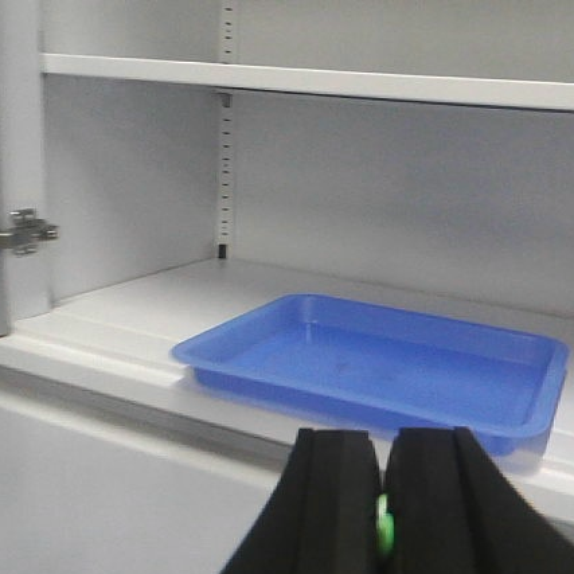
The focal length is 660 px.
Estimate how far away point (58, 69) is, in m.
0.684
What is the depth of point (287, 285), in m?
0.943
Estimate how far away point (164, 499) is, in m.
0.615
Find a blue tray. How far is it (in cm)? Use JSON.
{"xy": [373, 366], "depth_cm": 65.7}
